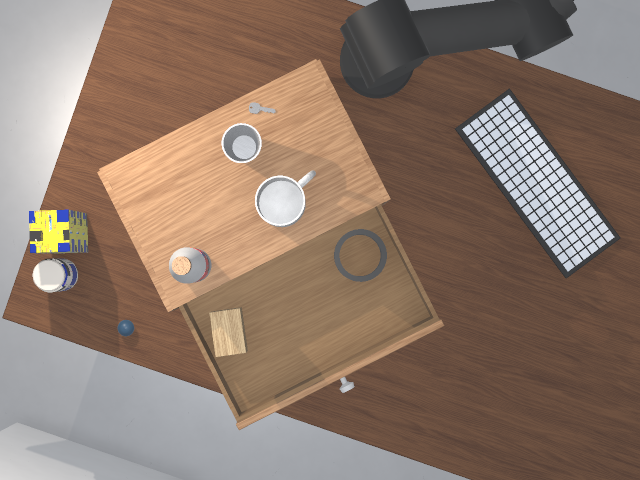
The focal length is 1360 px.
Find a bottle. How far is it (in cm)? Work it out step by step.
Location: (189, 265)
Edge pixels: (187, 247), (192, 282)
Apparent size = √((192 − 187)² + (282 − 247)²) = 35 px
Real size ≈ 6.0 cm
Distance = focal length × real size ÷ apparent size = 1360 × 6.0 ÷ 35 = 233.1 cm
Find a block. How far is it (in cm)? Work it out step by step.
Location: (228, 332)
Edge pixels: (225, 309), (231, 354)
Apparent size = √((231 − 225)² + (354 − 309)²) = 45 px
Real size ≈ 8.0 cm
Distance = focal length × real size ÷ apparent size = 1360 × 8.0 ÷ 45 = 241.8 cm
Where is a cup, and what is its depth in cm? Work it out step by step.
Location: (241, 143)
Edge pixels: (222, 143), (261, 143)
Apparent size = 261 − 222 = 39 px
Real size ≈ 6.9 cm
Distance = focal length × real size ÷ apparent size = 1360 × 6.9 ÷ 39 = 240.6 cm
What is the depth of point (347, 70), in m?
2.588
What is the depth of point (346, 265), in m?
2.498
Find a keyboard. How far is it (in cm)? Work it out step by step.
Location: (537, 183)
Edge pixels: (482, 108), (593, 258)
Apparent size = √((593 − 482)² + (258 − 108)²) = 187 px
Real size ≈ 35.8 cm
Distance = focal length × real size ÷ apparent size = 1360 × 35.8 ÷ 187 = 260.4 cm
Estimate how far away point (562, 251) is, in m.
2.603
